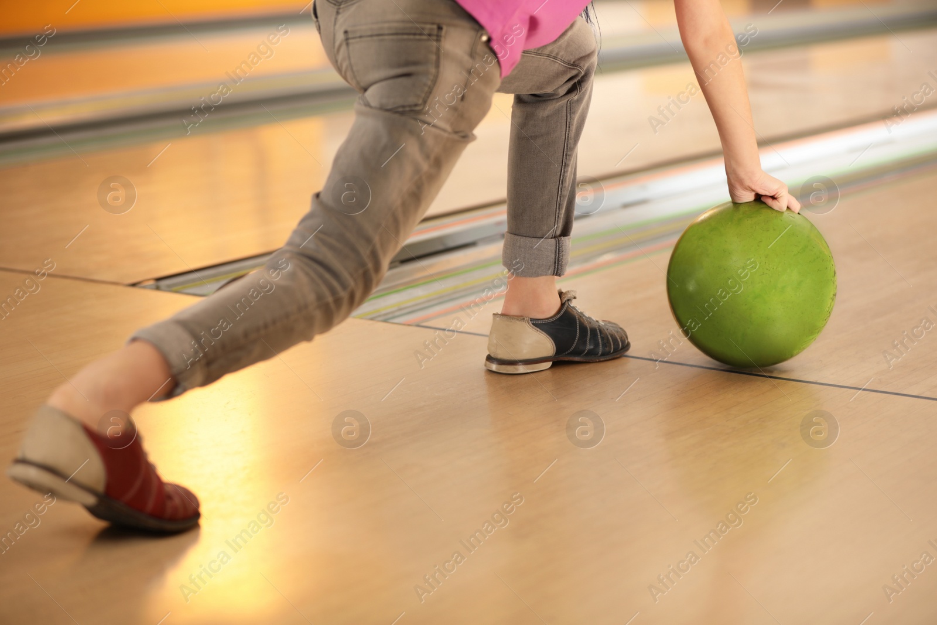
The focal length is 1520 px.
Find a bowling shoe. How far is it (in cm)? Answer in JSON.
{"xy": [101, 473], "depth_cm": 158.5}
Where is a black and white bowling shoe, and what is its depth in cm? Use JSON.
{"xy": [552, 339], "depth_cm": 217.6}
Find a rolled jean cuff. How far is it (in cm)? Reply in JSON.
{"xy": [176, 354], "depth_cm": 159.7}
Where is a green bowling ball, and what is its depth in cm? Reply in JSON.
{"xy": [752, 283], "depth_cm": 203.9}
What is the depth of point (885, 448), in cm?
186.5
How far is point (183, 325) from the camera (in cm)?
161.2
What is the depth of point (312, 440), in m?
1.94
